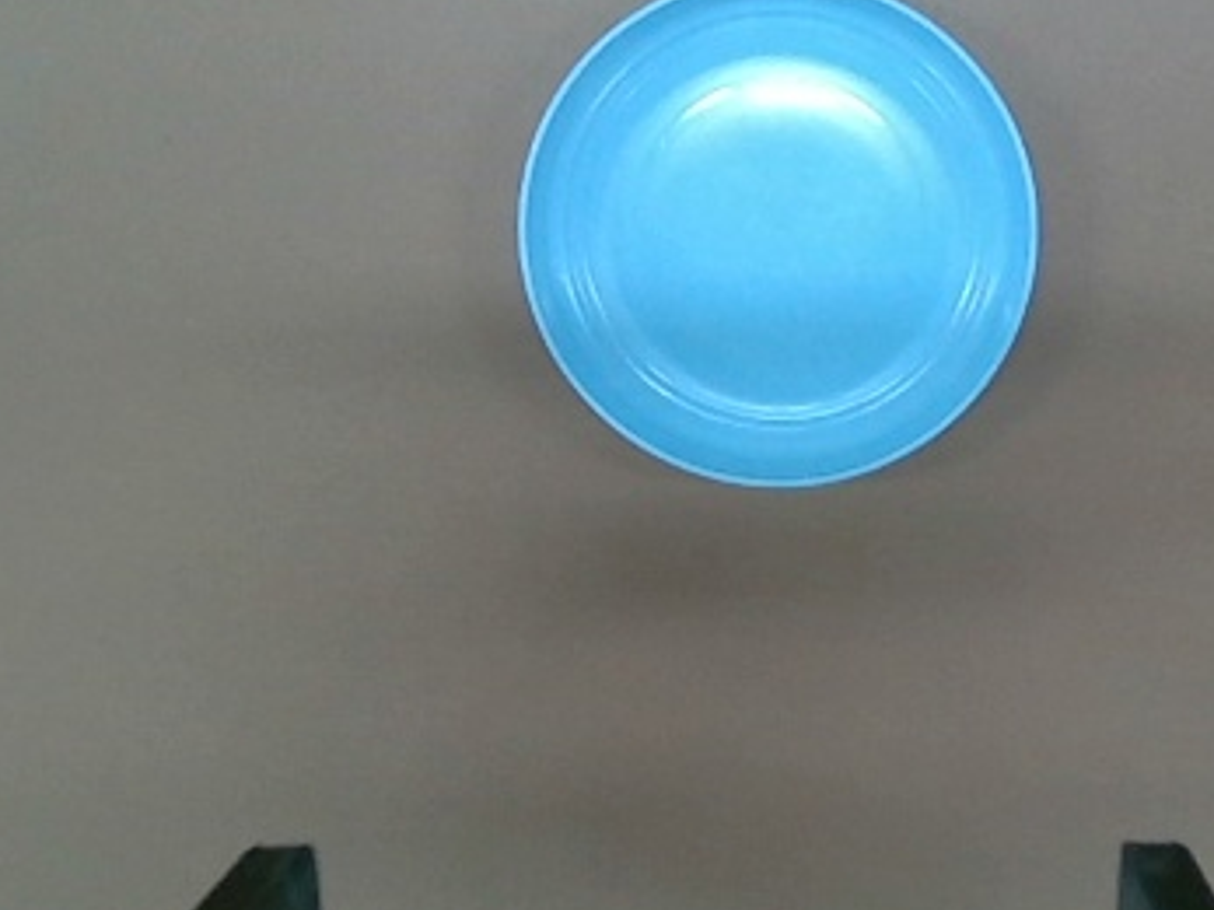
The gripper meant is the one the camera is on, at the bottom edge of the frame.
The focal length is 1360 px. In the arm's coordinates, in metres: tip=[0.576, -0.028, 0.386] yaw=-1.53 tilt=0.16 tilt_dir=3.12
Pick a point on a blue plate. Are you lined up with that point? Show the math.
Blue plate: pixel (774, 229)
Going straight down, the gripper lands at: (791, 282)
Offset right in the image ≈ -0.006 m
Offset up in the image ≈ 0.021 m
Image right, in the arm's axes = (cos(yaw), sin(yaw)) = (cos(-1.53), sin(-1.53)) = (0.041, -0.999)
Image up, in the arm's axes = (-sin(yaw), cos(yaw)) = (0.999, 0.041)
Move = offset right * image right + offset up * image up = -0.006 * (0.041, -0.999) + 0.021 * (0.999, 0.041) = (0.021, 0.007) m
Goal = tip + move = (0.576, -0.028) + (0.021, 0.007) = (0.597, -0.021) m
Distance to move = sqrt(0.021^2 + 0.007^2) = 0.022 m
Lined up (within 0.02 m)? 0.022 >= 0.02, so no
